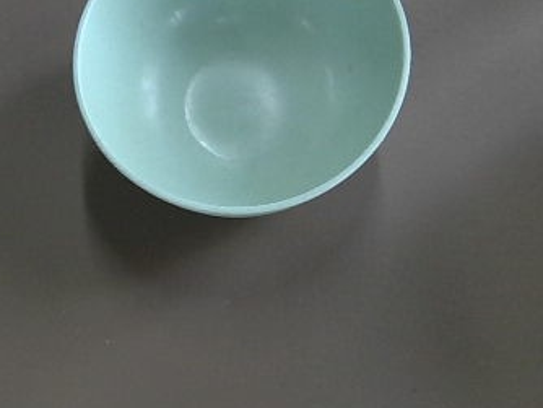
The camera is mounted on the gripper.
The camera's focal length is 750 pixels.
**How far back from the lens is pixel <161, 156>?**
13.0 in.

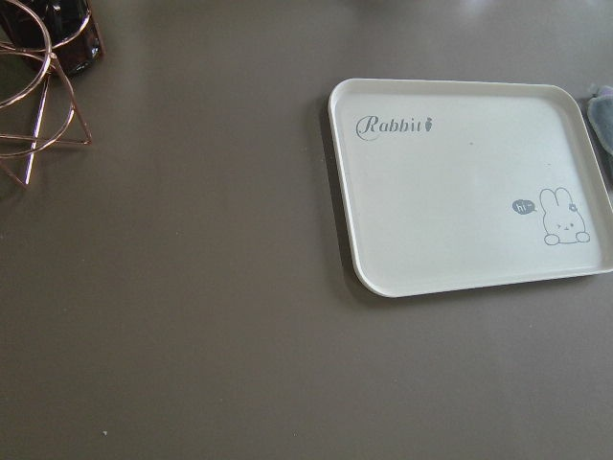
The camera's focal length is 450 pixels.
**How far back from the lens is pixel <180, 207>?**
15.0 in.

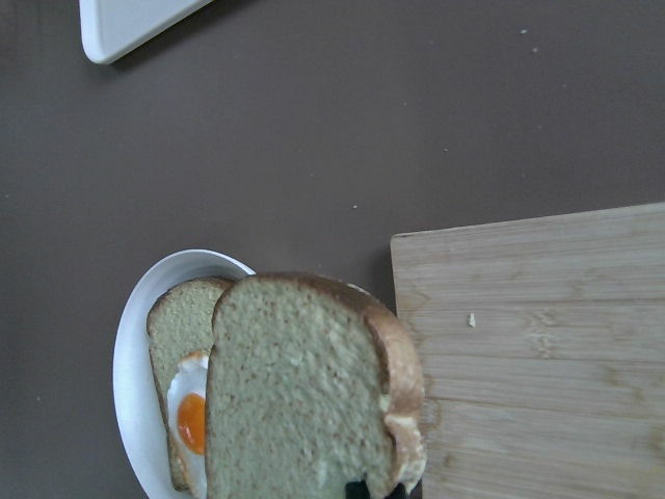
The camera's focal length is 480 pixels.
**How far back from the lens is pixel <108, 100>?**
17.4 in.

